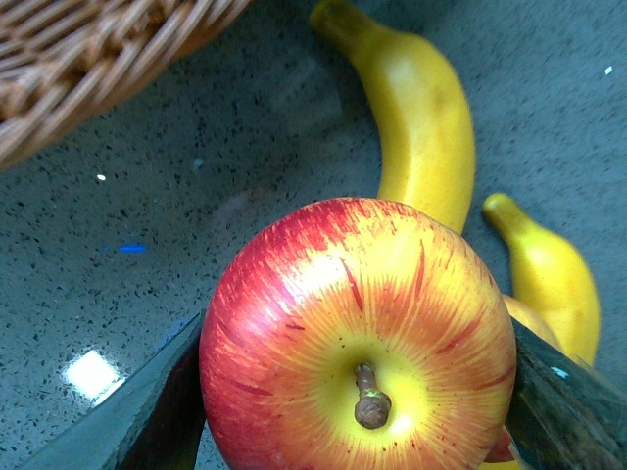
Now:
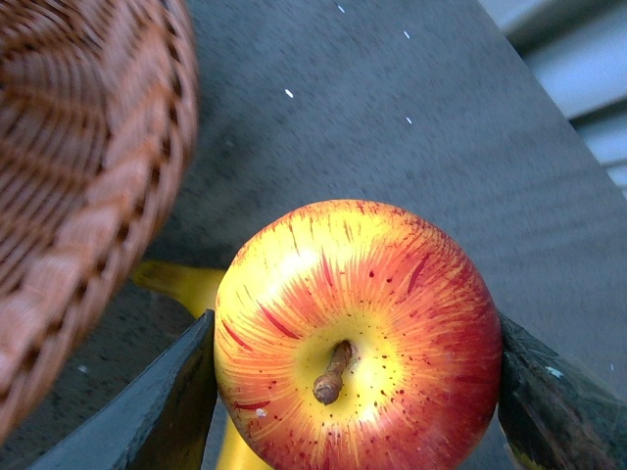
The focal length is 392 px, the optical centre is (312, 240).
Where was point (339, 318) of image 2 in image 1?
moved
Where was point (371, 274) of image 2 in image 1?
moved
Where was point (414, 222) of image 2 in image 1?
moved
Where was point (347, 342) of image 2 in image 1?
moved
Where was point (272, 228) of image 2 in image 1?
moved
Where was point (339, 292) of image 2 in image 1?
moved
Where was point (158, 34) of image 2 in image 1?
out of view
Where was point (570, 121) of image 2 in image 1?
out of view
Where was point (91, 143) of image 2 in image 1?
out of view
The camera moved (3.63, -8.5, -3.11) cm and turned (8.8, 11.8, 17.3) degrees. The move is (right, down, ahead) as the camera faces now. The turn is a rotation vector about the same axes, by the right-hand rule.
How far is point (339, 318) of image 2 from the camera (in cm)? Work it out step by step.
Match in image 1: it moved, so can't triangulate
Estimated depth ~ 8.0 cm
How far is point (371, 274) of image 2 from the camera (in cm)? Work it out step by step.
Match in image 1: it moved, so can't triangulate
Estimated depth ~ 7.8 cm
